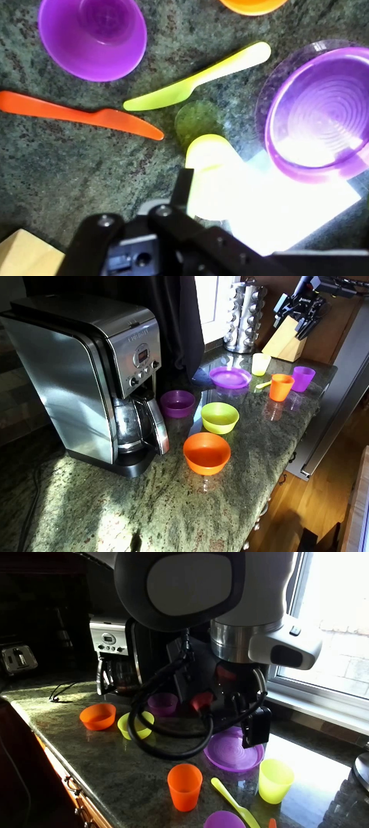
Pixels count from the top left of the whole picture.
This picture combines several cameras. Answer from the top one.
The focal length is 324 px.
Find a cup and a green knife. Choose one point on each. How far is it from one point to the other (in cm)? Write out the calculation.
Cup: at (209, 156), depth ~ 34.0 cm
Green knife: at (200, 79), depth ~ 36.1 cm
Difference across the image ~ 8.6 cm
Depth difference = 36.1 - 34.0 = 2.1 cm
Straight-line distance = sqrt(difference across the image**2 + depth difference**2) = sqrt(8.6**2 + 2.1**2) = 8.9 cm
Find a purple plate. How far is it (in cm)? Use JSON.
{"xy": [335, 110], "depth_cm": 41.3}
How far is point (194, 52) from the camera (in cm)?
34.9
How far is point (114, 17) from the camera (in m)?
0.315
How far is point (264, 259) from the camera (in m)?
0.085
